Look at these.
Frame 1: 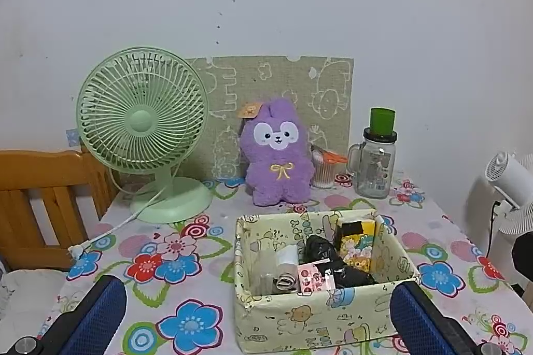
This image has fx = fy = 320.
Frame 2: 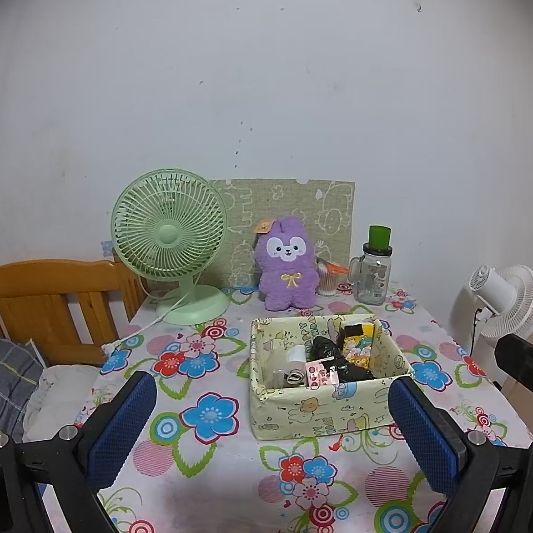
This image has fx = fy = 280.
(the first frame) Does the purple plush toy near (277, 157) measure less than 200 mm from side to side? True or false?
True
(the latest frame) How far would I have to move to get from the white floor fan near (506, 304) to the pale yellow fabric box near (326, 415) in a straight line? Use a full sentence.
Between the white floor fan near (506, 304) and the pale yellow fabric box near (326, 415), the distance is 748 mm.
